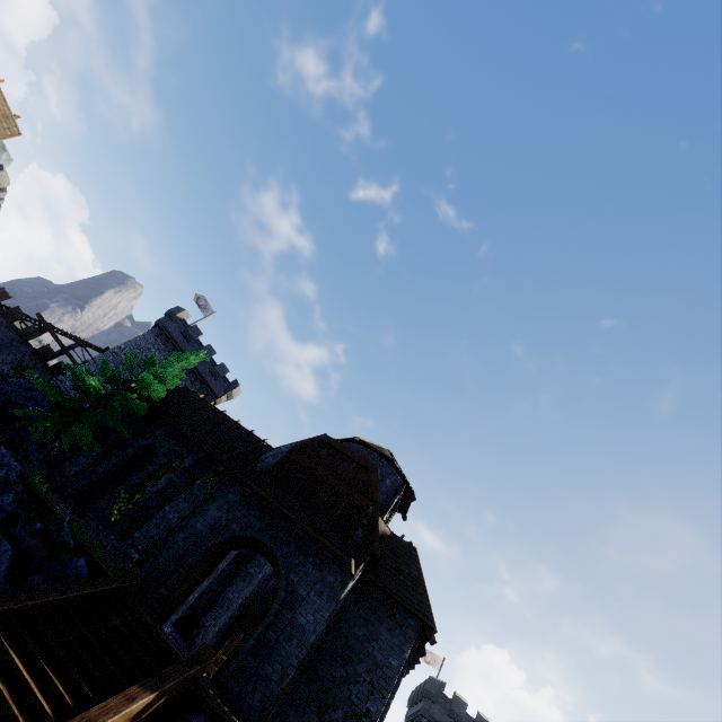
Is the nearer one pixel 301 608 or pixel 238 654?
pixel 238 654

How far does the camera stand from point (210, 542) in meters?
13.0

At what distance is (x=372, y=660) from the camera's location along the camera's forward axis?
13469mm

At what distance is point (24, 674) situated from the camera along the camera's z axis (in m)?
6.28

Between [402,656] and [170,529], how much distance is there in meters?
11.1

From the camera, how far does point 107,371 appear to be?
18234mm

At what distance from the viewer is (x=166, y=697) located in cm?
776

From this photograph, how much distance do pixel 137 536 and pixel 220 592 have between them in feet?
20.9

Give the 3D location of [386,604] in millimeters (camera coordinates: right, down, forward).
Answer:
(1046, 10017, 14875)

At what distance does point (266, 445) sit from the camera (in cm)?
2188

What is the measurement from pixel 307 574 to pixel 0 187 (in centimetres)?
4437

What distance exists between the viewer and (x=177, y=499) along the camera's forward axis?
677 inches

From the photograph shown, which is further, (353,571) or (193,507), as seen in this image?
(193,507)

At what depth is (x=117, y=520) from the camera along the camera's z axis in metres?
16.3

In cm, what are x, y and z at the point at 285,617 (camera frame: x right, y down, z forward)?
(-244, 835, 1175)

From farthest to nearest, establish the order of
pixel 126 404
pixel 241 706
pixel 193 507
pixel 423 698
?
1. pixel 423 698
2. pixel 126 404
3. pixel 193 507
4. pixel 241 706

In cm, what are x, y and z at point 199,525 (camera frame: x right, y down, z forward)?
(-612, 621, 1365)

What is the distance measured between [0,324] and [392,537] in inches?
1493

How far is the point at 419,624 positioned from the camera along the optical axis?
14445 millimetres

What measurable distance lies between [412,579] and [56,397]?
57.6 feet

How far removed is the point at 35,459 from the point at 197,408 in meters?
8.12

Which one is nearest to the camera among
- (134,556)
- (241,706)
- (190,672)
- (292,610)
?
(190,672)

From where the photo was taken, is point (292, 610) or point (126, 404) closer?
point (292, 610)
